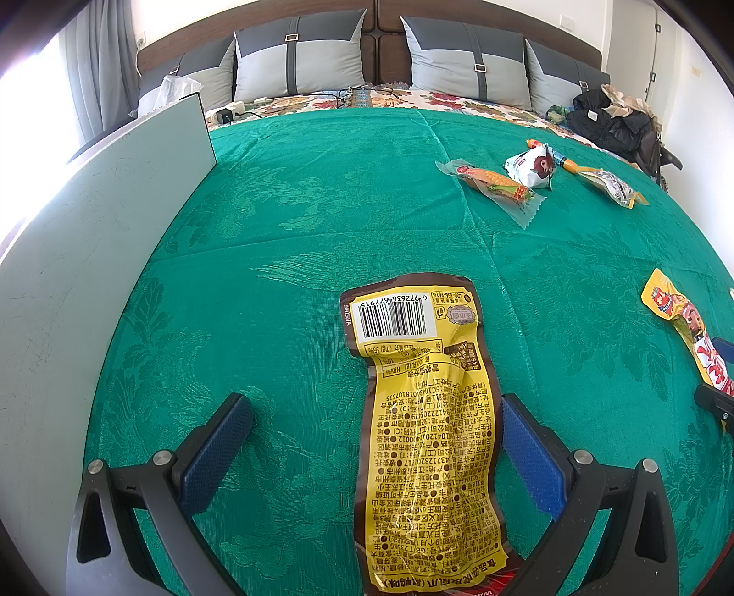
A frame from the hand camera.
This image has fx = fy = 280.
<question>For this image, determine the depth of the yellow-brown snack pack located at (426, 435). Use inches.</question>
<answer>4 in</answer>
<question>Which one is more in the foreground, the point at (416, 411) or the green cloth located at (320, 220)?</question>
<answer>the point at (416, 411)</answer>
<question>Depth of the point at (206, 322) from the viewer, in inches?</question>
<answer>5 in</answer>
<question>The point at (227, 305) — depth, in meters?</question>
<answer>0.14 m</answer>
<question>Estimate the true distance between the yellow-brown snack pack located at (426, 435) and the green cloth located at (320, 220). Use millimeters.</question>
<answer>154 mm</answer>
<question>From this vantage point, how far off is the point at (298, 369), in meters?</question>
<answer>0.12 m</answer>
